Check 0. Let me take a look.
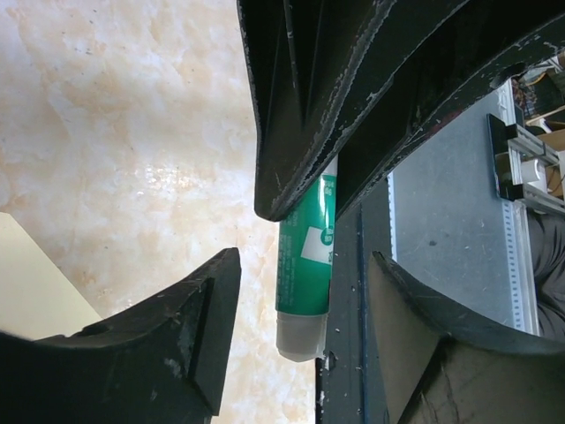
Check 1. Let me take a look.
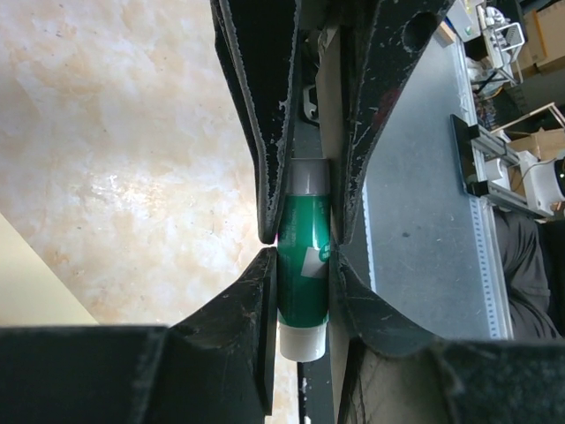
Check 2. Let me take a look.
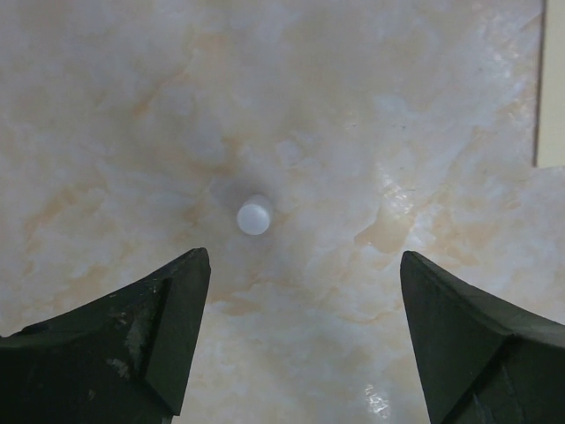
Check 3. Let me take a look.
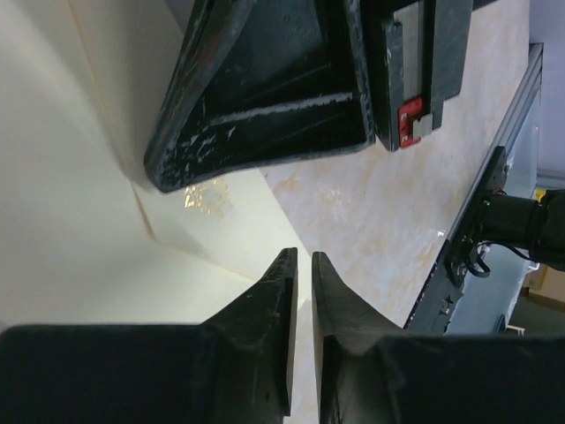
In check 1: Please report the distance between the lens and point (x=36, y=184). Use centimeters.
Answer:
Approximately 25 cm
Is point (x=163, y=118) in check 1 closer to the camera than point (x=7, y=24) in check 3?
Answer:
No
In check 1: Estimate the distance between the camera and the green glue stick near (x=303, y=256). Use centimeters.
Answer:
Approximately 13 cm
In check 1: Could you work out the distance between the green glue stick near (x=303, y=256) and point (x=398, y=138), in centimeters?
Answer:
Approximately 50 cm
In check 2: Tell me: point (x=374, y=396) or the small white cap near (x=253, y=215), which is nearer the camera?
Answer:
The small white cap near (x=253, y=215)
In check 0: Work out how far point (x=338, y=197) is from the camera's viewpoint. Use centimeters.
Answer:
Approximately 14 cm
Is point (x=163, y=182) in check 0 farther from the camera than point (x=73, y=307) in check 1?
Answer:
Yes
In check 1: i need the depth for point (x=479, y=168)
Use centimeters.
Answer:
Approximately 79 cm
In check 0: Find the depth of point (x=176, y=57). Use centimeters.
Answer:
Approximately 32 cm
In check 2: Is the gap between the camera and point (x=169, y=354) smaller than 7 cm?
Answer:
No
